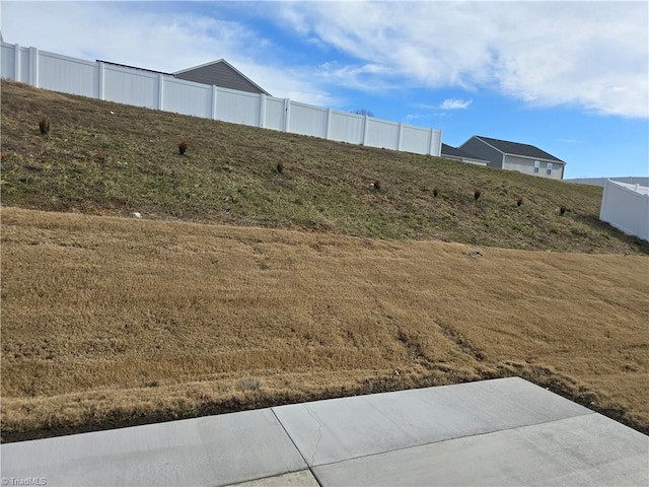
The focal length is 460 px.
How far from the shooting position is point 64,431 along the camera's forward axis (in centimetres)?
328

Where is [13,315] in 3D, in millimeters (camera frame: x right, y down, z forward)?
(-2918, 671, 4336)

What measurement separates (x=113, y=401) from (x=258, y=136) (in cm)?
1386

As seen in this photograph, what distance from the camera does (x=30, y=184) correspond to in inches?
291

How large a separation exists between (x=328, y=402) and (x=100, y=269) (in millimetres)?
3108

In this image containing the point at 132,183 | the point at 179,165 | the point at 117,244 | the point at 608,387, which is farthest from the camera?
the point at 179,165

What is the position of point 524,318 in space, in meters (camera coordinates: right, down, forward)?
(3.01, 1.12, 6.93)

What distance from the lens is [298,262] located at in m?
7.01

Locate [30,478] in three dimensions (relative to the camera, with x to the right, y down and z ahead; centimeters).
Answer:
(-173, 139, 273)

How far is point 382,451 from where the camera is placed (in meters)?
3.36

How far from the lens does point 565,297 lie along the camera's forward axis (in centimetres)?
819

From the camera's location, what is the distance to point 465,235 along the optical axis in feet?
36.8

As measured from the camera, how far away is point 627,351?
245 inches

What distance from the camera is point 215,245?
680 centimetres

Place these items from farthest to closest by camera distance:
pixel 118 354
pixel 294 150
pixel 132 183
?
1. pixel 294 150
2. pixel 132 183
3. pixel 118 354

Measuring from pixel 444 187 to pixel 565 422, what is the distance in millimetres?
12050

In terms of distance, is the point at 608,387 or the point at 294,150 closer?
the point at 608,387

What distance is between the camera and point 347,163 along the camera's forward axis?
15406 mm

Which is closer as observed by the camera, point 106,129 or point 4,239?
point 4,239

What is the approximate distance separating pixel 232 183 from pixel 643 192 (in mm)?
16209

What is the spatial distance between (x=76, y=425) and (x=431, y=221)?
31.5 ft

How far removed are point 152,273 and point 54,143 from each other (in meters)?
5.59

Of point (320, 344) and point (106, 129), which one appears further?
point (106, 129)
